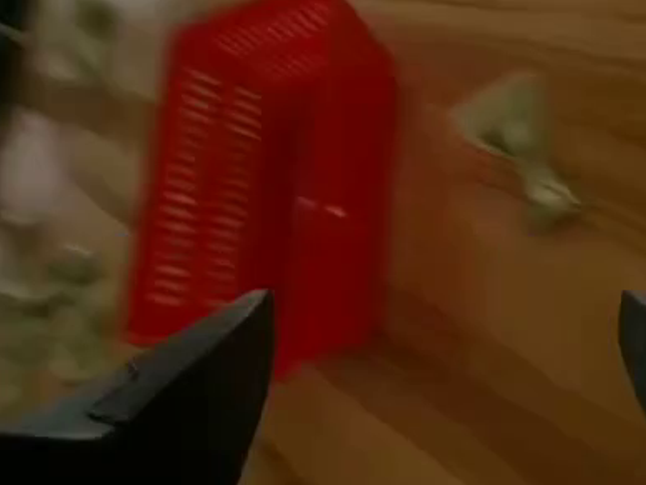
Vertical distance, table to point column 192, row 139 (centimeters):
4.1
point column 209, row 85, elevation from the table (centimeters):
3.6
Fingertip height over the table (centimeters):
9.5
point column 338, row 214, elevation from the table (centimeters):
3.9
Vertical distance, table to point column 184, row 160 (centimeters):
4.3
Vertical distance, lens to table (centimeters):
19.2
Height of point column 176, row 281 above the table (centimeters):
3.8
